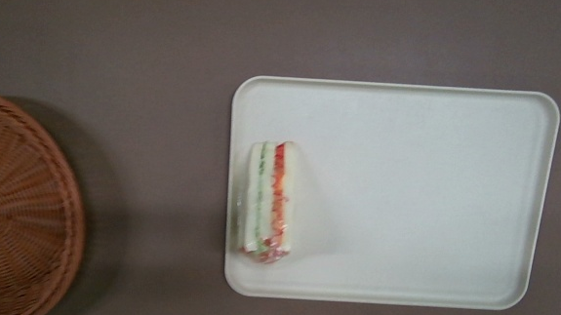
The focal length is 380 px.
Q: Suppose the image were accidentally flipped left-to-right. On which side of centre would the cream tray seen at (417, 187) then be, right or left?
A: Left.
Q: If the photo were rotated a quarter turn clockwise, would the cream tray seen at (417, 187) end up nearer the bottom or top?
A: Bottom.
